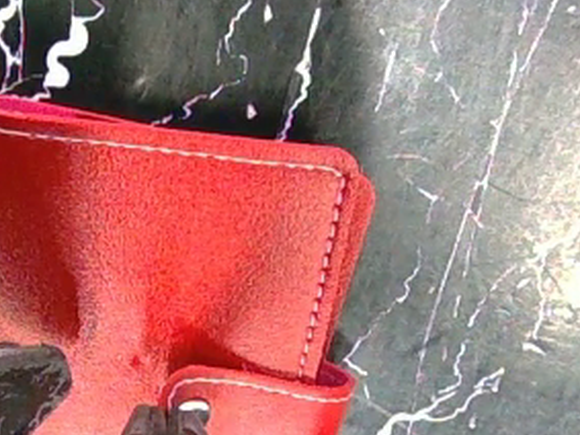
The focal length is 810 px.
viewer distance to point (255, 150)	14 cm
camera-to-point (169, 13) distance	15 cm
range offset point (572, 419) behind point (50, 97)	3 cm
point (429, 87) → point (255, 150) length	4 cm
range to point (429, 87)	15 cm
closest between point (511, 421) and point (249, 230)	point (249, 230)
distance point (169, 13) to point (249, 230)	4 cm
